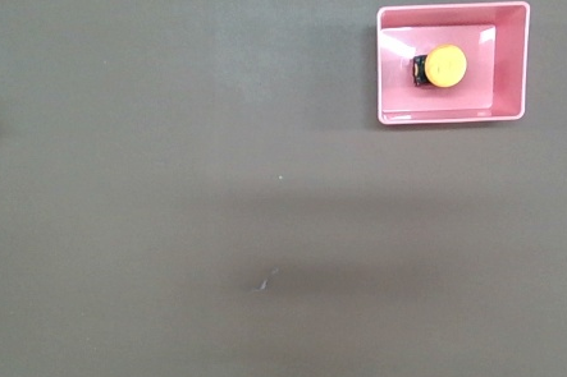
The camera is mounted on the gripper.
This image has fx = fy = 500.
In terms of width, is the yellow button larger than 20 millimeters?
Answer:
Yes.
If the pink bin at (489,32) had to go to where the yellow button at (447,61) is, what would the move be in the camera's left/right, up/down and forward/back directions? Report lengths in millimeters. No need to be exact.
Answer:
64 millimeters to the left / 55 millimeters down / 70 millimeters back.
